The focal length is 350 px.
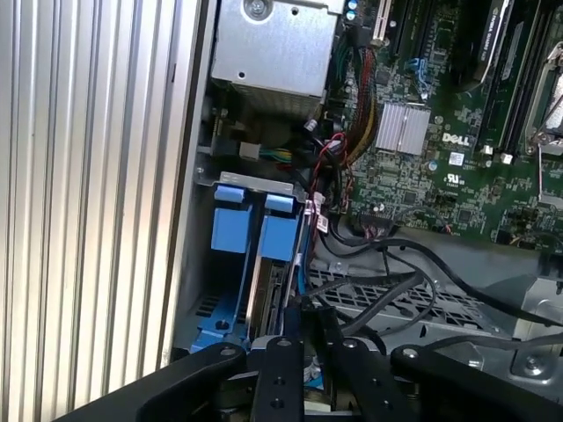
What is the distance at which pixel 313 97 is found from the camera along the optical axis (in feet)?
0.63

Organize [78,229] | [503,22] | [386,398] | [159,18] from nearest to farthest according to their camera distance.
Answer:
[386,398] < [503,22] < [159,18] < [78,229]

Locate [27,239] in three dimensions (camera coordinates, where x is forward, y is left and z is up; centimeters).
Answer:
(37.9, 27.9, -2.6)

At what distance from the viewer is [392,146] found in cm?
32.9

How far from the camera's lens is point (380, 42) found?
0.31m

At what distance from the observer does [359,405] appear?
78mm

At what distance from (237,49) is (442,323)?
256 mm

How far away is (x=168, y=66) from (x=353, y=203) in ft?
0.76

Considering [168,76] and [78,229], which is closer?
[168,76]

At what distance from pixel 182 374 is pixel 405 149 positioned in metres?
0.30

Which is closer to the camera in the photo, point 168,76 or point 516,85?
point 516,85

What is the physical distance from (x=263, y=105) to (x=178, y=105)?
0.431 feet

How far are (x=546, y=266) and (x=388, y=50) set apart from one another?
0.915ft

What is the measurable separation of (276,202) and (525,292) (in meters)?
0.22

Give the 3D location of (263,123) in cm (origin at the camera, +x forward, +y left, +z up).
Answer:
(32.9, 1.6, 8.7)

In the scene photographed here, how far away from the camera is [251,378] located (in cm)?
9.7

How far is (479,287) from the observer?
33.3 centimetres

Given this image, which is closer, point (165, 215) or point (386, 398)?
point (386, 398)

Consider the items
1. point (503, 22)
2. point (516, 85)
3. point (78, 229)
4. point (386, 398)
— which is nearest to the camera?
point (386, 398)

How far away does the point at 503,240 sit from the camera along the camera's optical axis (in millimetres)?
350

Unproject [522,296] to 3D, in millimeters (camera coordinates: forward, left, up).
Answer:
(278, -195, -66)

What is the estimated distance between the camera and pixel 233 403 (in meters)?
0.10

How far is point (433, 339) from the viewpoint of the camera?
28.0cm
